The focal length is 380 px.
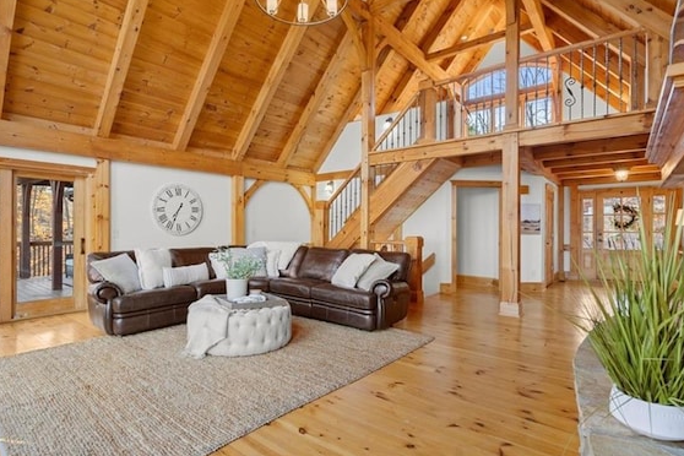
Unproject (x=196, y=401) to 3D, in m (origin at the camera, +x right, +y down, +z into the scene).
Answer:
(-0.99, 1.18, 2.57)

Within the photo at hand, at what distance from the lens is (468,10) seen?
7.97 m

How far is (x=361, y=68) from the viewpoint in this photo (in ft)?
22.5

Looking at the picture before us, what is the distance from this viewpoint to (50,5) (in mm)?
4099

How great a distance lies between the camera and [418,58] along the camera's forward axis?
7.23 metres

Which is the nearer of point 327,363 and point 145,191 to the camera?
point 327,363

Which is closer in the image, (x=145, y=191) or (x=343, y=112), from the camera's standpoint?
(x=145, y=191)

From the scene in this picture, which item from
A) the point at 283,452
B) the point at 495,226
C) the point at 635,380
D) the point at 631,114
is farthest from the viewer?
the point at 495,226

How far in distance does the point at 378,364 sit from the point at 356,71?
601 cm

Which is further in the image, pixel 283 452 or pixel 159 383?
pixel 159 383

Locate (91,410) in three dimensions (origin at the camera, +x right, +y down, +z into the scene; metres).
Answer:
(-1.61, 1.17, 2.41)

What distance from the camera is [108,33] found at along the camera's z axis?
461 cm

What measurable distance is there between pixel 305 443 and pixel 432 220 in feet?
19.2

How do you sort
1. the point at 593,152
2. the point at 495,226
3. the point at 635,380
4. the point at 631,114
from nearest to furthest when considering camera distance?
the point at 635,380
the point at 631,114
the point at 593,152
the point at 495,226

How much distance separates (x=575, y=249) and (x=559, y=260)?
50cm

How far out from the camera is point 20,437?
208cm

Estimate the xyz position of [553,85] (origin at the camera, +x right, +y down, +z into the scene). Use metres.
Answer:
(3.86, -2.62, 7.16)

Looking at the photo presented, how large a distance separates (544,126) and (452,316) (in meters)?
2.65

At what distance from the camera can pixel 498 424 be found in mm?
2378

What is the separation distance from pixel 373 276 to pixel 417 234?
3.29 meters

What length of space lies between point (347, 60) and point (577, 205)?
5924mm

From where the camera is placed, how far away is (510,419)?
2.44 m

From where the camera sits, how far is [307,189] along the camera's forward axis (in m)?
8.93
